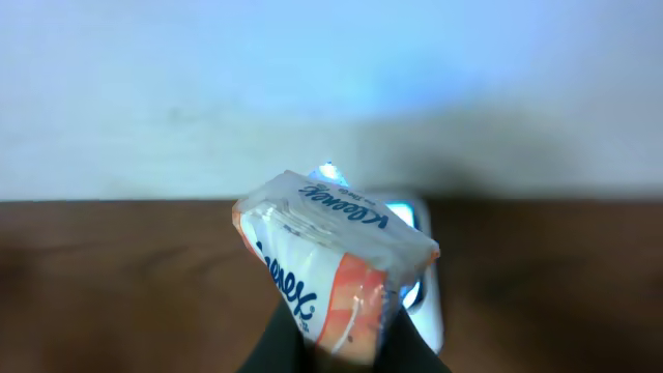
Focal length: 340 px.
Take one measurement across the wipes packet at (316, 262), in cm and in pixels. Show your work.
Actual size ≈ 3.4 cm
Edges: (289, 307), (359, 193)
Apparent size = √((359 − 289)² + (307 − 193)²) = 134 px
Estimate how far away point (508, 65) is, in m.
0.246
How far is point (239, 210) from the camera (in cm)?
9.4
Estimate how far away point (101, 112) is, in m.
0.338
